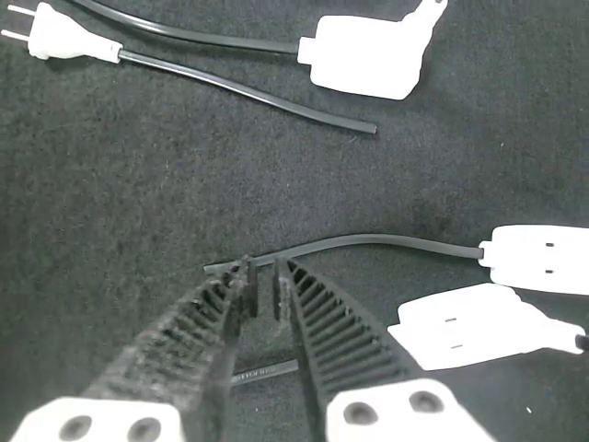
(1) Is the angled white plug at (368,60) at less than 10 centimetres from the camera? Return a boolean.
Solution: false
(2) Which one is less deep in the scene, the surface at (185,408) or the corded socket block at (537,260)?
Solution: surface at (185,408)
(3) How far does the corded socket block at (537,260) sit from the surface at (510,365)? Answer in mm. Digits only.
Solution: 51
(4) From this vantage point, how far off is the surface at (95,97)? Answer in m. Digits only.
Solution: 0.207
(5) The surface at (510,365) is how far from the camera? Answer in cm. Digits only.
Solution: 19.3
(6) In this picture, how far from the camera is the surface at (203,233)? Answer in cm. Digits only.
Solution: 20.0
